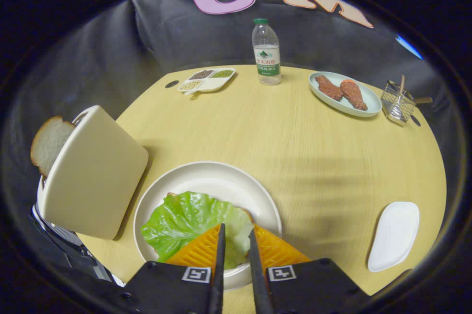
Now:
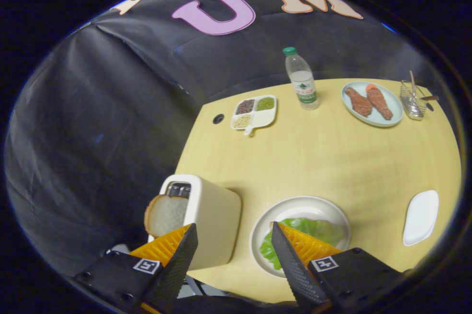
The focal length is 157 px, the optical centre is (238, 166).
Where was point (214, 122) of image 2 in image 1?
[166, 86]
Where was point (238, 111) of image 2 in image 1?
[192, 77]
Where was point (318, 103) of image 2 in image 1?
[279, 81]
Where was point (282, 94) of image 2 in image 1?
[245, 71]
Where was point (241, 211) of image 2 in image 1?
[145, 175]
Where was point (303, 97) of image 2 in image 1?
[262, 67]
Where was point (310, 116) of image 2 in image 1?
[265, 90]
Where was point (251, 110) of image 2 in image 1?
[205, 77]
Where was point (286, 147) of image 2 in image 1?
[223, 112]
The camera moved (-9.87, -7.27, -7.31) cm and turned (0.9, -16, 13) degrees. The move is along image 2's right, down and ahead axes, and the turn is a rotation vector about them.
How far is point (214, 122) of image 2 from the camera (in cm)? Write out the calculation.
Same point in image 1: (166, 86)
Lens distortion: too large to triangulate
Depth by eye ≈ 62.3 cm
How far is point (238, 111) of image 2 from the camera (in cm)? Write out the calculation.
Same point in image 1: (192, 77)
Lens distortion: too large to triangulate
Depth by eye ≈ 54.9 cm
